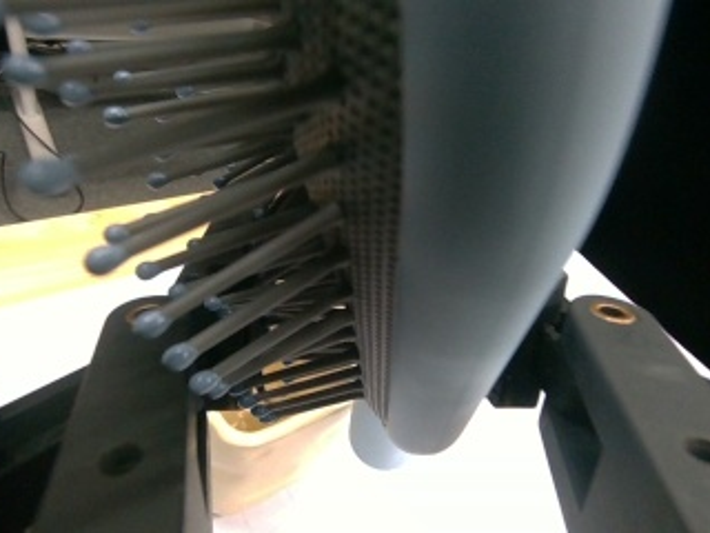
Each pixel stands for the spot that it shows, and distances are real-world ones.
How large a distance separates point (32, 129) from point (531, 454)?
161.4 centimetres

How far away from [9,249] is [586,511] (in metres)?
0.430

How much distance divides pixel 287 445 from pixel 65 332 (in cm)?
19.6

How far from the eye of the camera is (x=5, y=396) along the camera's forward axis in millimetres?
278

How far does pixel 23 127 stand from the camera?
55.22 inches

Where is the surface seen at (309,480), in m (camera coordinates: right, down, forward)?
(-0.029, 0.136, 0.303)

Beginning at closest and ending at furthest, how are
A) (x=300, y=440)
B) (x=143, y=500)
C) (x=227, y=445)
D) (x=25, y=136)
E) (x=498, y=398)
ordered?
(x=143, y=500), (x=498, y=398), (x=227, y=445), (x=300, y=440), (x=25, y=136)

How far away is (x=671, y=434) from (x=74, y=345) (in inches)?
13.49

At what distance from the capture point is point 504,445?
14.45 inches

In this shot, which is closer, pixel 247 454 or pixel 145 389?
pixel 145 389

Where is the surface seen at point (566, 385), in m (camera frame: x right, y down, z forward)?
(0.035, 0.020, 0.081)

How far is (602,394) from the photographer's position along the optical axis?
6.7cm

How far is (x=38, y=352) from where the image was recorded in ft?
0.990

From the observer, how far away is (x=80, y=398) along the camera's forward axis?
60mm

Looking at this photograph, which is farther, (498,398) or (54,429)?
(498,398)

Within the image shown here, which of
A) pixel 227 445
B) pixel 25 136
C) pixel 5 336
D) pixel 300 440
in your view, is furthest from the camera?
pixel 25 136

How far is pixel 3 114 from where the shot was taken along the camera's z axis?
143.4cm

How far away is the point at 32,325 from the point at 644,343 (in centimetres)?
35.5

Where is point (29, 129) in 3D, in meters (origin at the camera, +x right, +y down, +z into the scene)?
(-0.987, -0.415, 1.394)

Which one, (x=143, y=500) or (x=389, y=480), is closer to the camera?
(x=143, y=500)

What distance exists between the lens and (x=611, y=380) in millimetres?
66

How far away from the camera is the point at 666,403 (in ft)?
0.205

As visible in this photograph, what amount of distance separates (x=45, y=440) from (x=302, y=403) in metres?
0.045
